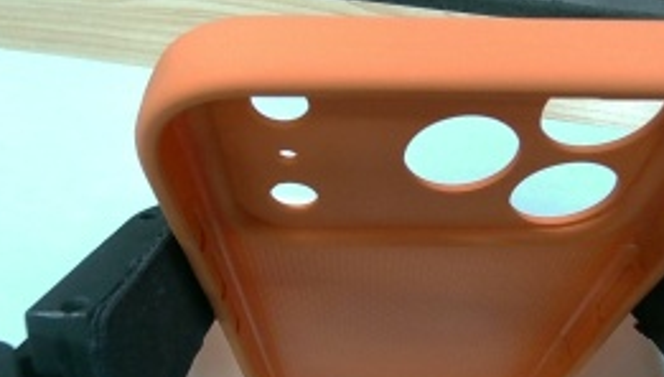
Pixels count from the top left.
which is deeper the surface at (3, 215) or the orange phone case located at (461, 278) It's the surface at (3, 215).
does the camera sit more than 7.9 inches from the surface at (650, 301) no
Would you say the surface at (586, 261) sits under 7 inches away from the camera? yes
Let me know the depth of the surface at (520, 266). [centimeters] Maybe 8.8 centimeters.
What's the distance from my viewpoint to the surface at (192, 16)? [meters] Approximately 0.325 meters.
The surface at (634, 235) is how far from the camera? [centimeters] Around 8.0 centimeters.
